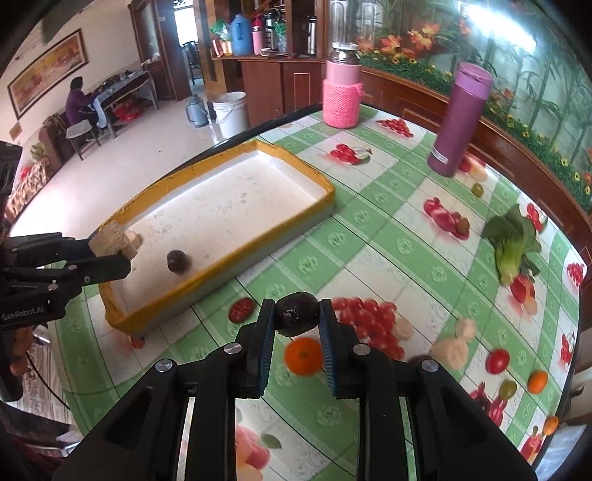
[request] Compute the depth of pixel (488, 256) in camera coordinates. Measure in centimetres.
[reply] 24.7 centimetres
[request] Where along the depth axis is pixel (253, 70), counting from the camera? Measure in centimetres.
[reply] 118.8 centimetres
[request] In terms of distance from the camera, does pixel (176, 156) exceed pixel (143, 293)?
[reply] yep
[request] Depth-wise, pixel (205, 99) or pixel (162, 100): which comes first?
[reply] pixel (205, 99)
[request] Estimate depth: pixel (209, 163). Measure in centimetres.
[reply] 32.2 centimetres
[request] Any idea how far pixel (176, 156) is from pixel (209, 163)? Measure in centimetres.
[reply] 181.3 centimetres
